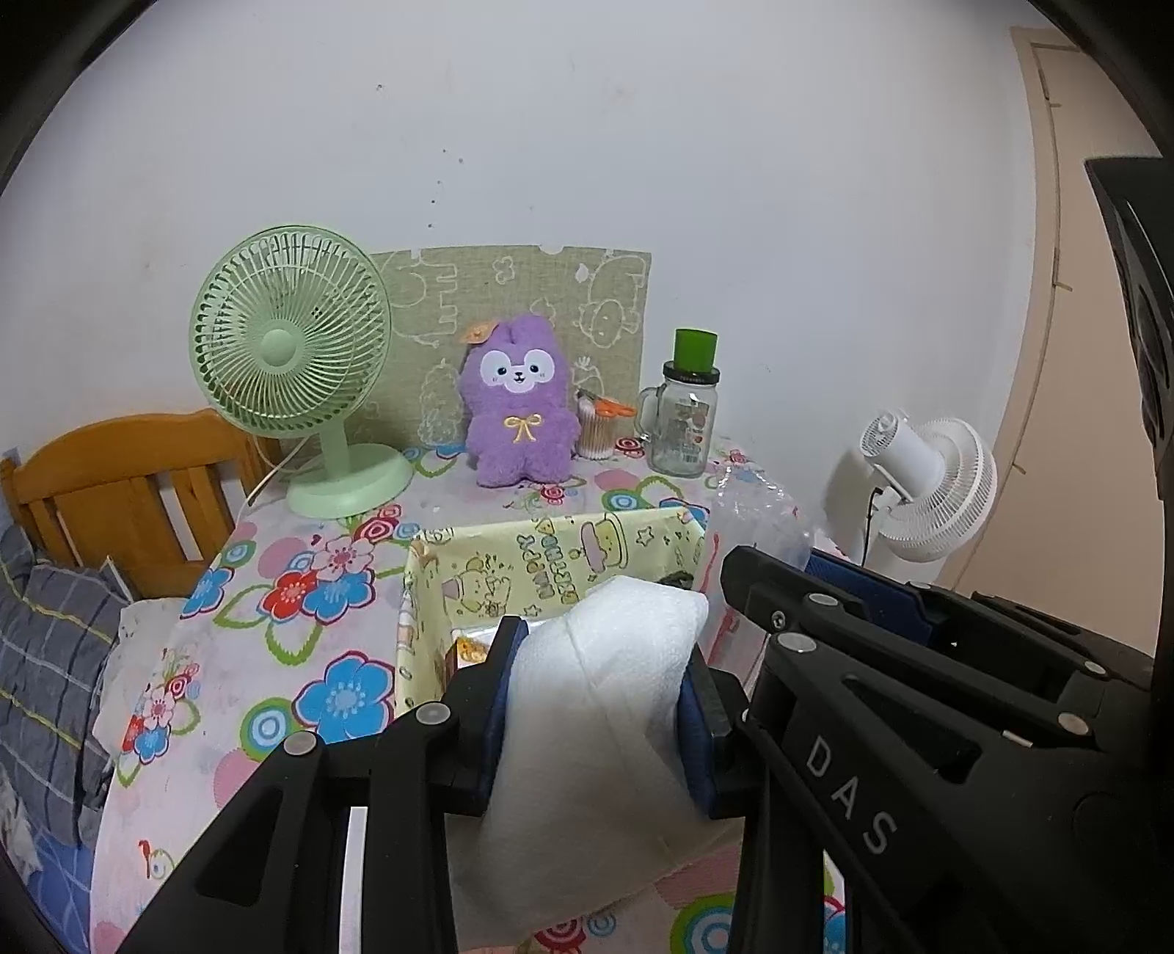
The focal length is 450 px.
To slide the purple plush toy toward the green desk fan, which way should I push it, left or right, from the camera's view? left
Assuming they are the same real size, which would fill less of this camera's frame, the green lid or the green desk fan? the green lid
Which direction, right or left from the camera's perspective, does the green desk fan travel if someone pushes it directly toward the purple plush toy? right
